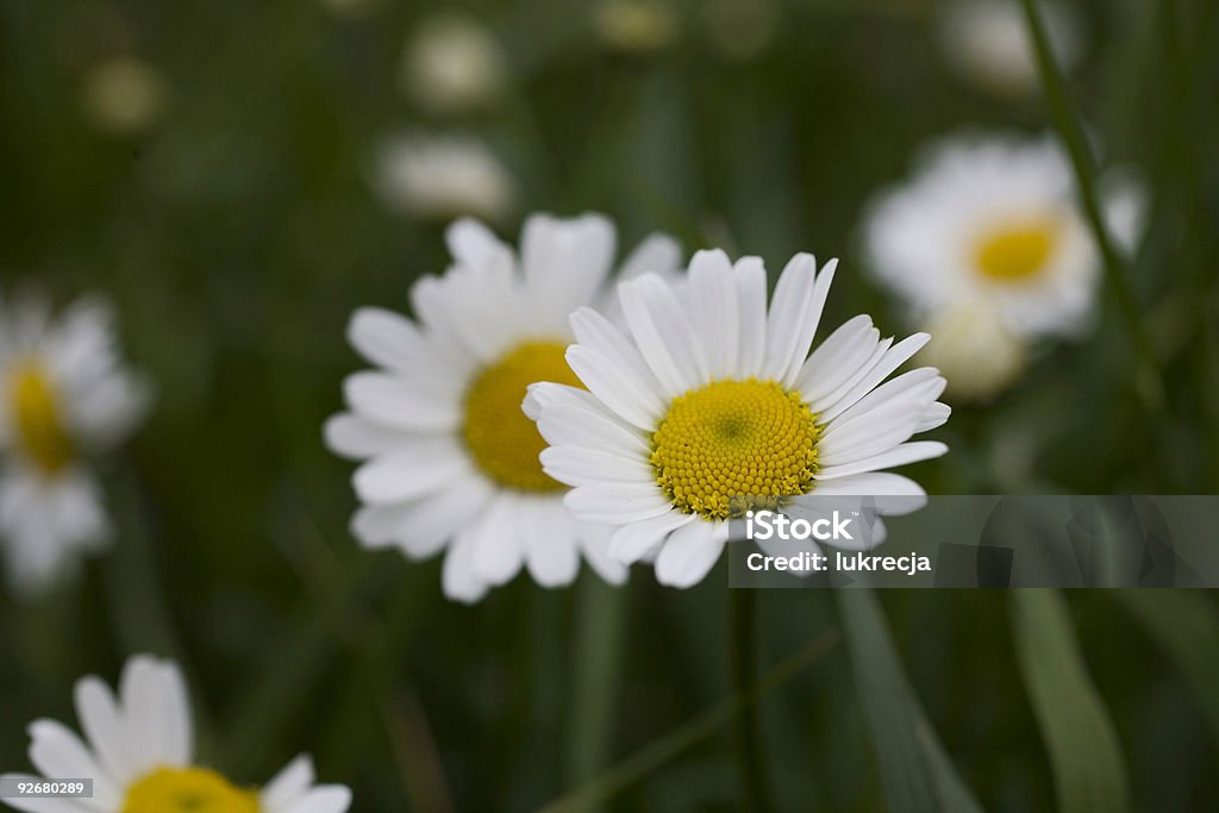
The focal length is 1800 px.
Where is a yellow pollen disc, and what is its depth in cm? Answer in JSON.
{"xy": [733, 446], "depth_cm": 17.2}
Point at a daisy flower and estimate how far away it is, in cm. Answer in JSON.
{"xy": [725, 408], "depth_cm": 17.6}
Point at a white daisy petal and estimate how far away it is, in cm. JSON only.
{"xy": [794, 317], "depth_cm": 17.5}
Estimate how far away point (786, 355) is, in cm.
17.7
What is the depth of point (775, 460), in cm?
17.1
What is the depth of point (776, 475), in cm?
17.1
